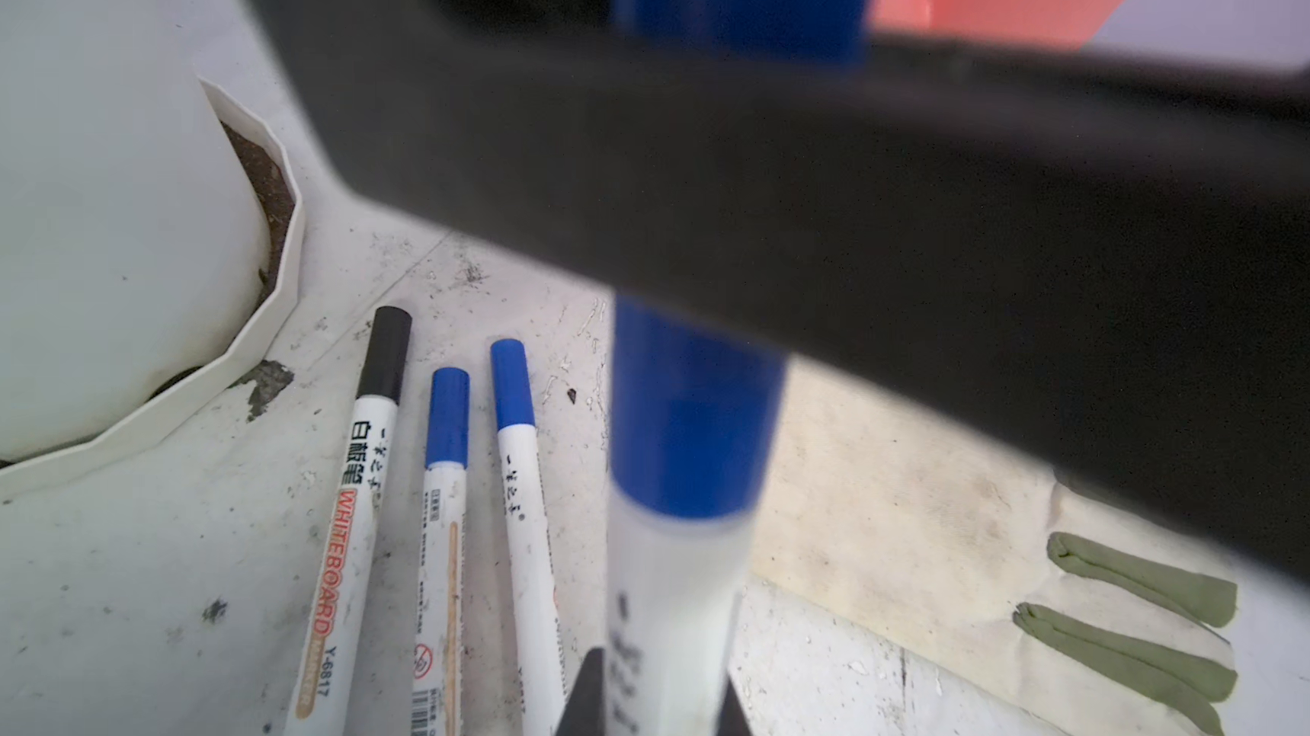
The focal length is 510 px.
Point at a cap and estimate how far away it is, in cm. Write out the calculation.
Pixel: (382, 378)
Endpoints: (378, 394), (397, 308)
Size in pixels = √((397 − 378)² + (394 − 308)²) = 88 px
True size ≈ 3.2 cm
Distance = focal length × true size ÷ size in pixels = 510 × 3.2 ÷ 88 = 18.5 cm
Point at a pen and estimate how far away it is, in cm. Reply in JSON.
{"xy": [326, 670], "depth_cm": 14.3}
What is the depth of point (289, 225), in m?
0.188
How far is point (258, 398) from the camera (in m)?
0.181
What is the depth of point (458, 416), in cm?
18.3
